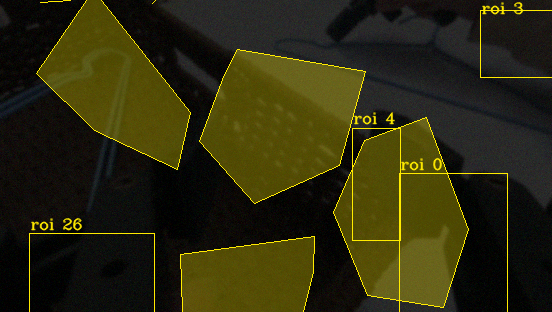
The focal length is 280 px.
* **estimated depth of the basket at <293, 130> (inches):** 7
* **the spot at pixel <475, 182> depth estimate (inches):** 3
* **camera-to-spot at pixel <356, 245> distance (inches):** 7
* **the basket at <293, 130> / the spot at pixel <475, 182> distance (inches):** 4
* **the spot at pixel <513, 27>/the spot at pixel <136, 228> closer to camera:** spot at pixel <136, 228>
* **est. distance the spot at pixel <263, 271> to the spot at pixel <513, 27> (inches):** 14
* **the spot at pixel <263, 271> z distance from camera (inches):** 8
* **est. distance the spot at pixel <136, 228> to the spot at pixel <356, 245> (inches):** 6
